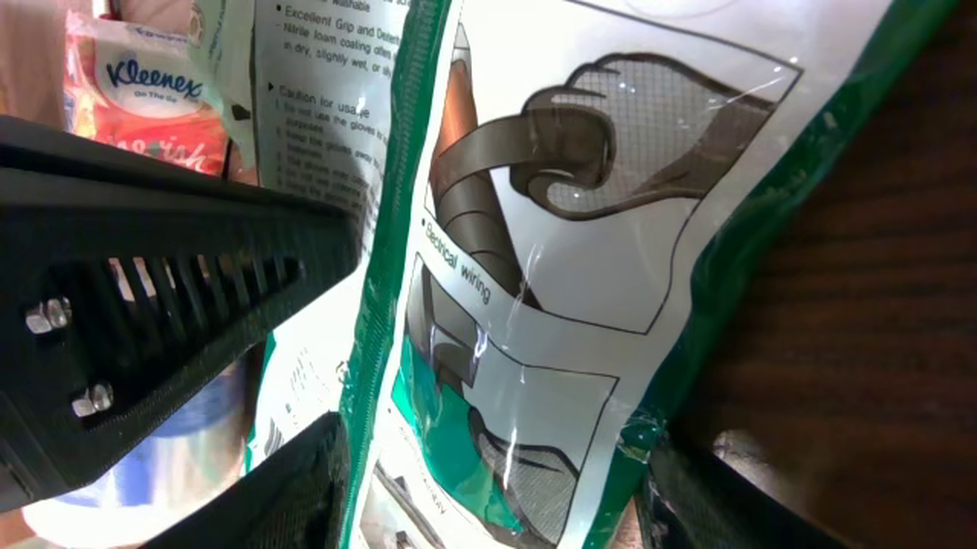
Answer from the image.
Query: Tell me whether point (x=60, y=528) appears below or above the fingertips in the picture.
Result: below
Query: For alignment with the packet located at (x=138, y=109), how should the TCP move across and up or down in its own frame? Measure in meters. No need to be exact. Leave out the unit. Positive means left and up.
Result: [+0.12, +0.05]
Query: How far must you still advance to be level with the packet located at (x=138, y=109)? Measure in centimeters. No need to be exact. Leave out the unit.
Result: 11
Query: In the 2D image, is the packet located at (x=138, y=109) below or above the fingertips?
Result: above
